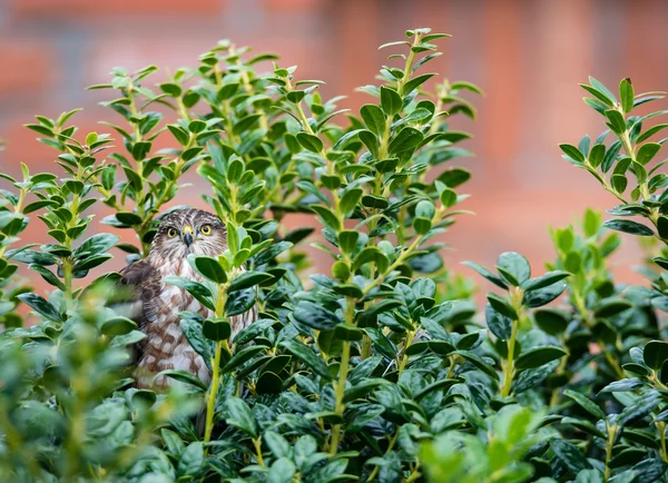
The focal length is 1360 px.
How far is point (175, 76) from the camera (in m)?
1.108
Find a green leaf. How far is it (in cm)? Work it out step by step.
Location: (539, 356)
Endpoints: (516, 363), (565, 351)
Span in the image = sqrt((565 - 516)^2 + (363 - 351)^2) = 50 px
Real span ≈ 3.2 cm
Distance = focal length * real span / span in the image = 1360 * 3.2 / 50 = 87.0 cm
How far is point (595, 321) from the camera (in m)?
1.116
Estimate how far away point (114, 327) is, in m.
0.795
